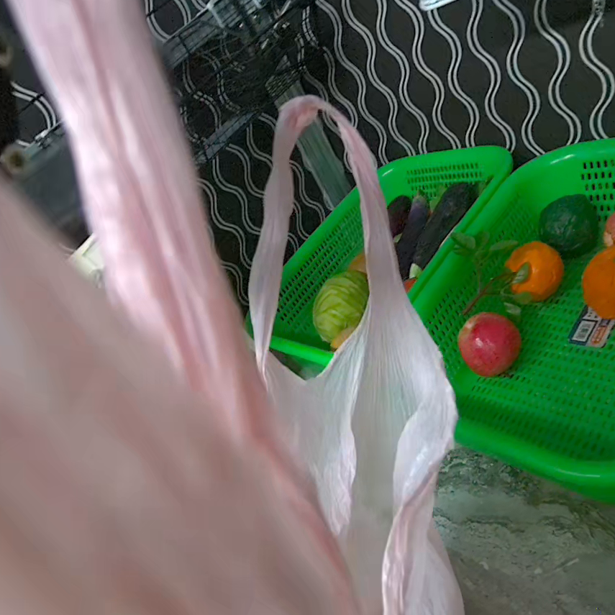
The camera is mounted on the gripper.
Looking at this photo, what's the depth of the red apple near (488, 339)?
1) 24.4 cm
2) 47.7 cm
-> 2)
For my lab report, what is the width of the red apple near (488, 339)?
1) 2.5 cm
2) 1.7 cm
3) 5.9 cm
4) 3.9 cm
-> 3)
